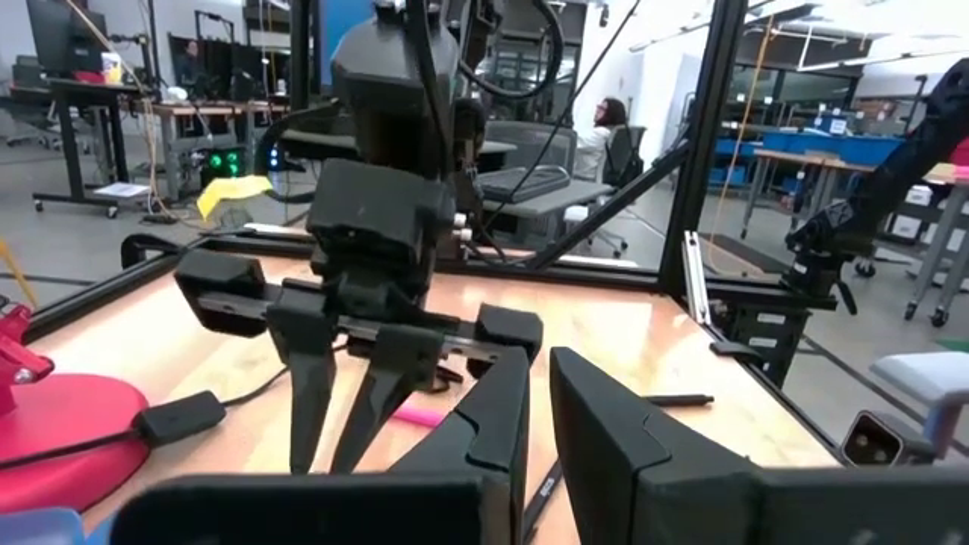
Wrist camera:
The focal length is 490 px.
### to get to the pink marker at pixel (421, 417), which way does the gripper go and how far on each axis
left 6.7cm; down 19.4cm; forward 24.9cm

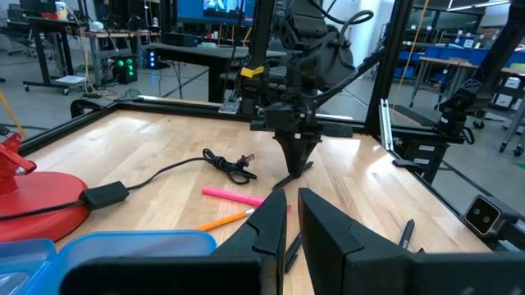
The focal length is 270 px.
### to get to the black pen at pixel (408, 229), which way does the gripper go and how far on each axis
right 19.4cm; down 17.8cm; forward 21.8cm

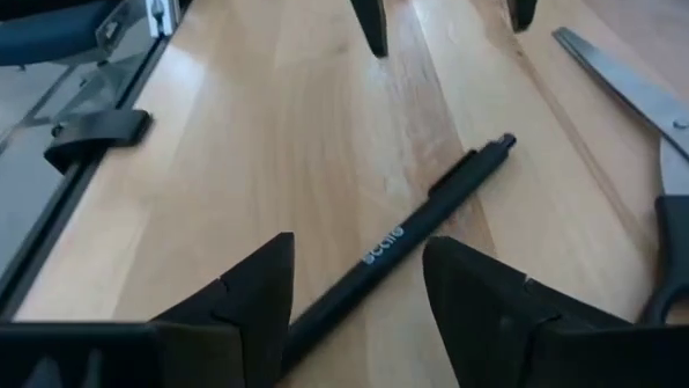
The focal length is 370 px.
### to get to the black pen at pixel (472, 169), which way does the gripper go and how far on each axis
right 4.8cm; up 0.9cm; forward 4.2cm

